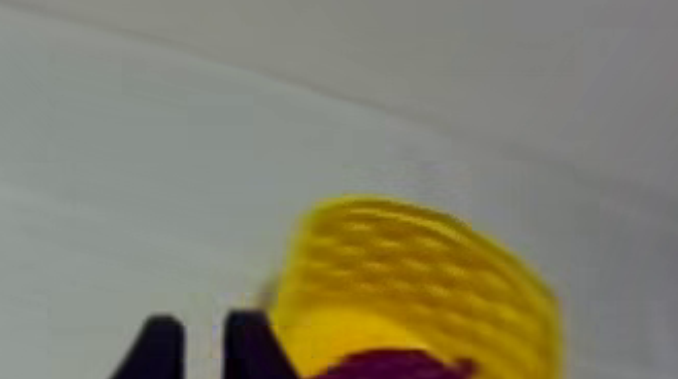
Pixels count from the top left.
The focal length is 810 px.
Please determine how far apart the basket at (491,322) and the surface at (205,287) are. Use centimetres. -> 18.5
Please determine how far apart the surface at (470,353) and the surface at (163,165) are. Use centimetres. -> 25.2
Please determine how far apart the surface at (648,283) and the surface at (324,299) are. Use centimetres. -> 32.1
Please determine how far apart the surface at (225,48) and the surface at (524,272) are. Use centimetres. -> 32.0
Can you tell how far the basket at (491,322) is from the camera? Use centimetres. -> 49.7
